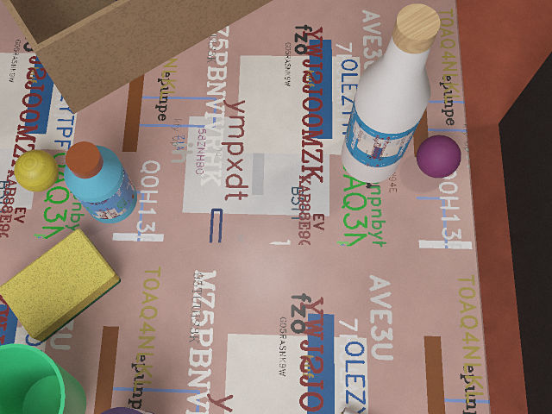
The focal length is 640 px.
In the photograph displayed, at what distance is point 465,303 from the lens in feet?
2.031

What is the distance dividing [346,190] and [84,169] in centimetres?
26.0

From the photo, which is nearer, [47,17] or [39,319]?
[39,319]

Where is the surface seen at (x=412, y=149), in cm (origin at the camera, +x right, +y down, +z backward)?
(14.1, -5.9, -67.1)

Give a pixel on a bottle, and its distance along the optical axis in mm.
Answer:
(391, 98), 511 mm

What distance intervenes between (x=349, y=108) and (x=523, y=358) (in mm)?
823

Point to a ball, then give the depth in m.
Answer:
[36, 171], 0.618 m

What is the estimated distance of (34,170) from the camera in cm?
61.8

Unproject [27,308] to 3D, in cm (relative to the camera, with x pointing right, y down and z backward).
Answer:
(-22.9, 9.4, -58.4)

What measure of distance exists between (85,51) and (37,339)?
27.6cm

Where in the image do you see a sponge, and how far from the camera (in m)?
(59, 285), 0.591 m

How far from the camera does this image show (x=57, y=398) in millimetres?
583

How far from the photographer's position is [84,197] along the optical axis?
57.2cm

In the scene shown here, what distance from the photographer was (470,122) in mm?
1456

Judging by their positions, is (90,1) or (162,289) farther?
(90,1)

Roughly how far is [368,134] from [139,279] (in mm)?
261

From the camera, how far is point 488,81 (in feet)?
4.890

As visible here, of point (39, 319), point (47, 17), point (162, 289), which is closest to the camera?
point (39, 319)

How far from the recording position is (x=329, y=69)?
2.303ft

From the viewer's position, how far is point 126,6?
0.592 metres
